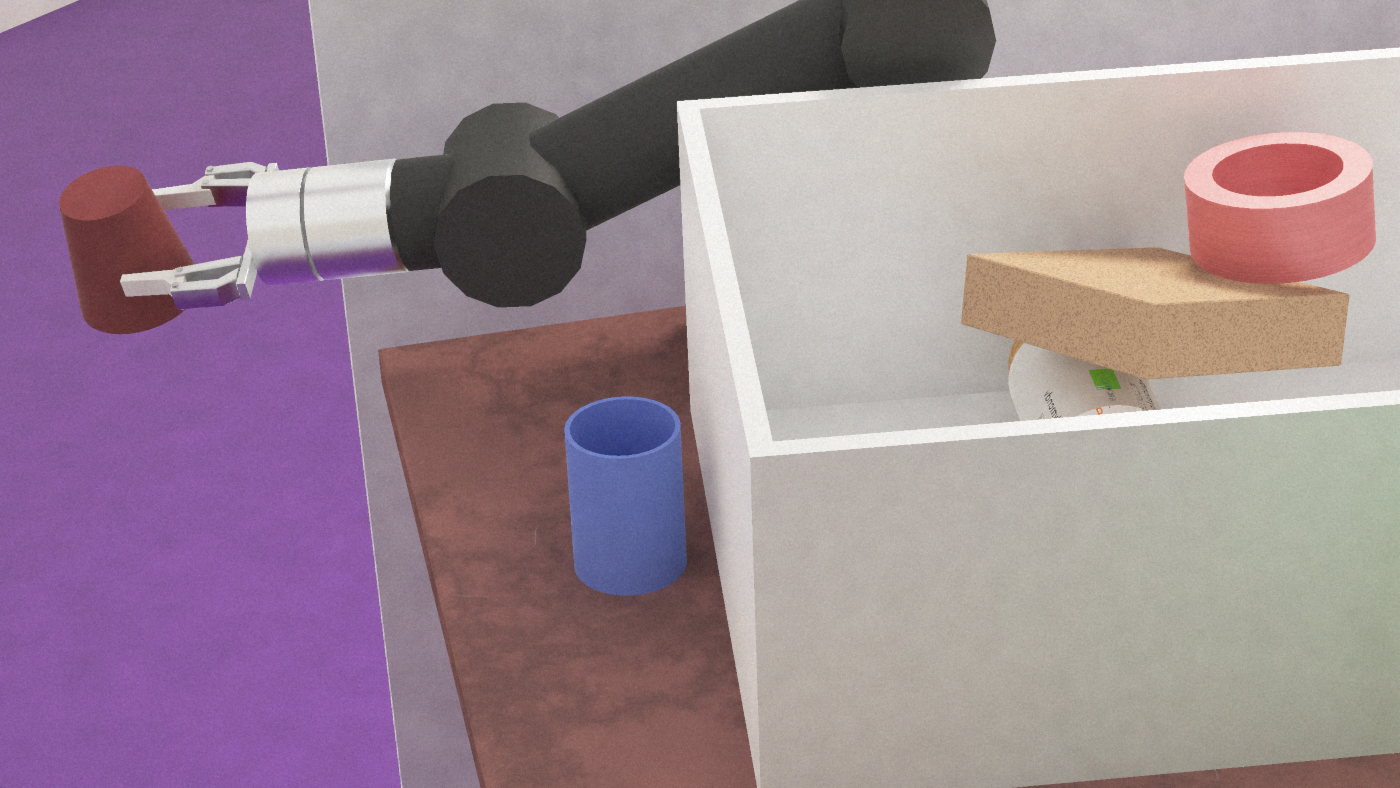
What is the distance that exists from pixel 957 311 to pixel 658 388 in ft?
0.672

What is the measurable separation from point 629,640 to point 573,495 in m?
0.091

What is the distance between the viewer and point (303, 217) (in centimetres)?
176.1

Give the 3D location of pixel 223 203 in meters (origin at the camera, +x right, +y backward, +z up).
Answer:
(-0.314, -1.842, 0.126)

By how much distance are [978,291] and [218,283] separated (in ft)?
1.568

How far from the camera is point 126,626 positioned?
125.38 inches

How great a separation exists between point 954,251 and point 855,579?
40.7cm

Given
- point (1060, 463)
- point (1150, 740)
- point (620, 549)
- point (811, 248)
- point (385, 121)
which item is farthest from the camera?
point (385, 121)

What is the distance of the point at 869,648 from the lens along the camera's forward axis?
1.413 meters

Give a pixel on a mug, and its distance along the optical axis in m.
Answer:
[626, 495], 1.593 m

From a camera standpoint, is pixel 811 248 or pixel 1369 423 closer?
pixel 1369 423

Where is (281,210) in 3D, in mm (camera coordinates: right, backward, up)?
(-264, -1763, 116)

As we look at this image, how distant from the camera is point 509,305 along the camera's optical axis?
69.22 inches

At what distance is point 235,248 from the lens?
395.1cm

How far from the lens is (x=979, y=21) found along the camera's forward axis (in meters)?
1.699

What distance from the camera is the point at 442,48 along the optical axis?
1.944 metres

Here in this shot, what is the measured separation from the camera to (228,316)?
3786mm

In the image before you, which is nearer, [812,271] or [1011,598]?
[1011,598]
